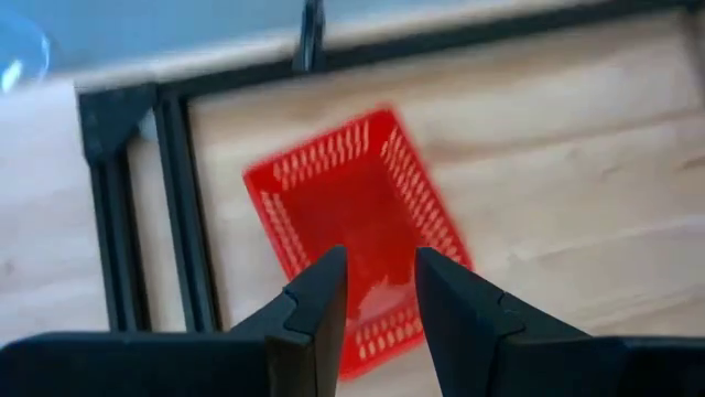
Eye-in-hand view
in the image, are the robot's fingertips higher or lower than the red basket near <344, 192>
lower
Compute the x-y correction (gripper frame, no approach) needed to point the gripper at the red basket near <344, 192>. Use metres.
left by 0.020 meters, then down by 0.038 meters
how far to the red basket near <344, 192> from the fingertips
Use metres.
0.188 meters
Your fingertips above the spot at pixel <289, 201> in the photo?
no
